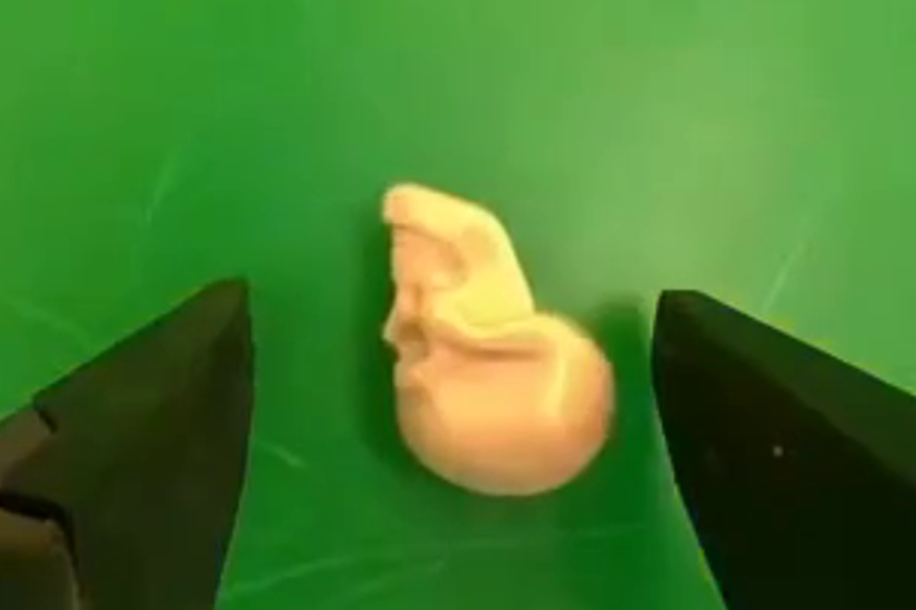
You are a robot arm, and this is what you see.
How wide is the cream skull trinket where the fingers would close on it? Give it in metres. Tell me briefly.
The estimated width of the cream skull trinket is 0.022 m.

please estimate depth for the cream skull trinket
Give it in metres. Tell me briefly.
From the viewpoint of this photo, the cream skull trinket is 0.098 m away.

